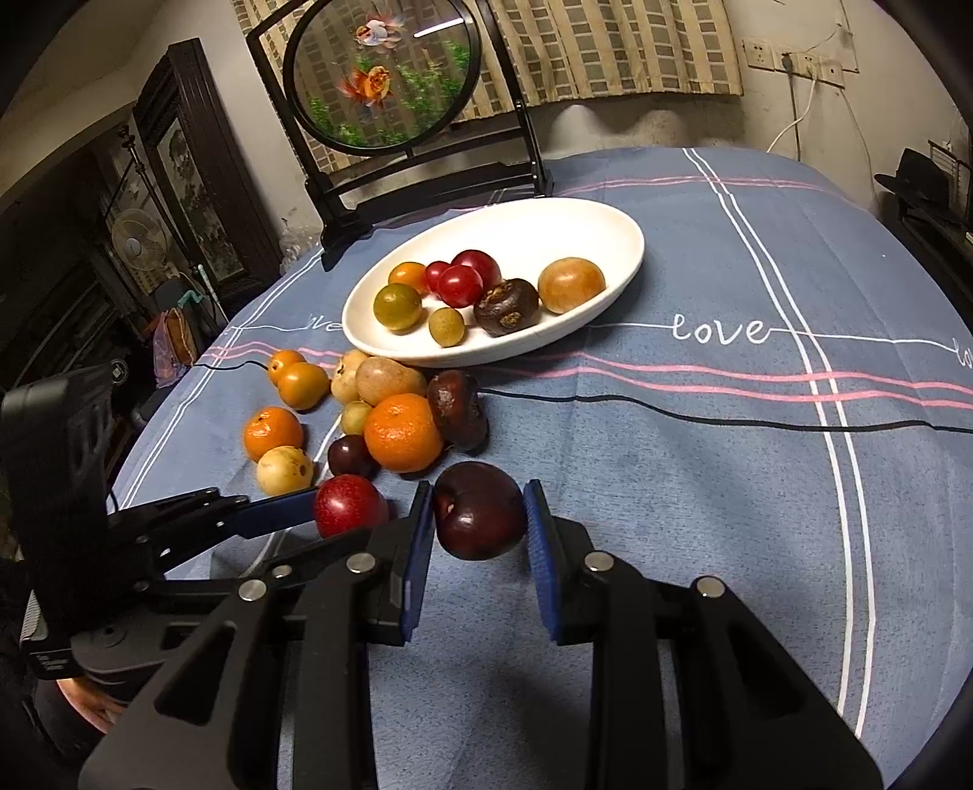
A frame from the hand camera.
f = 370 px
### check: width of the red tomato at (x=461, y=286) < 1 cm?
No.

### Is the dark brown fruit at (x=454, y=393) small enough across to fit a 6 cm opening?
Yes.

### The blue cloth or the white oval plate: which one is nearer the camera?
The blue cloth.

